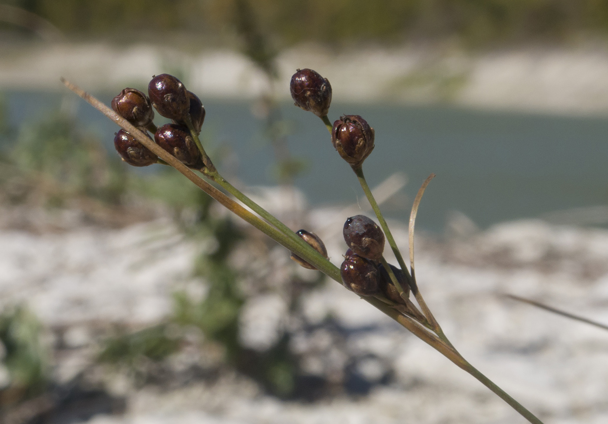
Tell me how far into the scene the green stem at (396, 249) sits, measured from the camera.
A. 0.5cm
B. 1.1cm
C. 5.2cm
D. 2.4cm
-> C.
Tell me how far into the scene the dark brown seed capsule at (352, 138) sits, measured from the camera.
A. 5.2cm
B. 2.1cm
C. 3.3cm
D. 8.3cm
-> A.
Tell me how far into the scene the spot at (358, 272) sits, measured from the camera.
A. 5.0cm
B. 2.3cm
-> A.
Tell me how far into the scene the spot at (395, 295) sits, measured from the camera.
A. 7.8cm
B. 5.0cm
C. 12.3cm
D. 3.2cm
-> B.
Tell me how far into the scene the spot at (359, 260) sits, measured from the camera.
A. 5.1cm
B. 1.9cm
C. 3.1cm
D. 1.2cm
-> A.
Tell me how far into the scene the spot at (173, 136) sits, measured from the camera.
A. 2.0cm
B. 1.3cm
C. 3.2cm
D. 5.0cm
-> D.
